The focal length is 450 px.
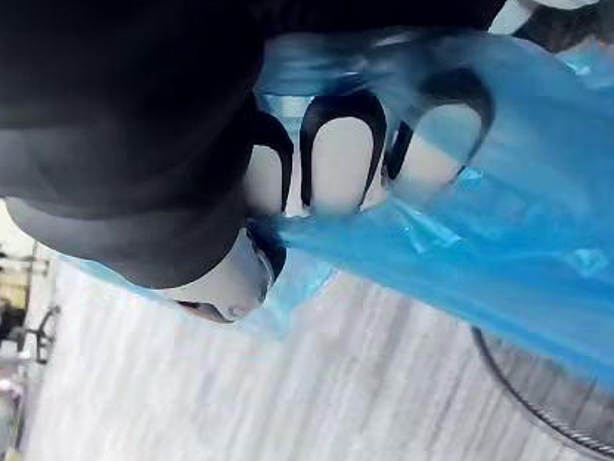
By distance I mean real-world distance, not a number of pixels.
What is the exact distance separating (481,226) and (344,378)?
77.9 cm

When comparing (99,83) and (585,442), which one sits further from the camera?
(585,442)

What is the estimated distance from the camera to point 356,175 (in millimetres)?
104

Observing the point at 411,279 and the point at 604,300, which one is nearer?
the point at 411,279

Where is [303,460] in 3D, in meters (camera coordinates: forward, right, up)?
(0.894, -0.007, -0.470)

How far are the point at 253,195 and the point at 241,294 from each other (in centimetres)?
2.4

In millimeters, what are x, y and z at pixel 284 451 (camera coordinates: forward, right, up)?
(948, -50, -481)

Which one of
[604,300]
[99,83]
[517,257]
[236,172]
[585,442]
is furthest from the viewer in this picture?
[585,442]

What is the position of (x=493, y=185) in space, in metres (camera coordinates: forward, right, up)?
(0.114, 0.044, 0.011)

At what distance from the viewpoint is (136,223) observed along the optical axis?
0.068 metres

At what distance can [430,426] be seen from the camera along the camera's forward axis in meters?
0.689

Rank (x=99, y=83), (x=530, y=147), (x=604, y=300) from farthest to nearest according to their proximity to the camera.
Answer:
(x=604, y=300) → (x=530, y=147) → (x=99, y=83)

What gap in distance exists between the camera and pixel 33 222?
0.069 metres

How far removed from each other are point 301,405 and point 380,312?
28.9 cm

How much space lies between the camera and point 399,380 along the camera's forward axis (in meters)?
0.751

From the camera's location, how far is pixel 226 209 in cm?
8.0

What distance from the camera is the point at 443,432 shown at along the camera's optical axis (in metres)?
0.669

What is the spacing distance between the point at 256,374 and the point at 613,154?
105.9cm

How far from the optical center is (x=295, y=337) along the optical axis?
1.001m

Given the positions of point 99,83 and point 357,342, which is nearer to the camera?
point 99,83

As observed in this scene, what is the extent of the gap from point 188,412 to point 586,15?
1362 mm

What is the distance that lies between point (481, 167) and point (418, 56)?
3.4cm

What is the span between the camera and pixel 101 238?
0.069m
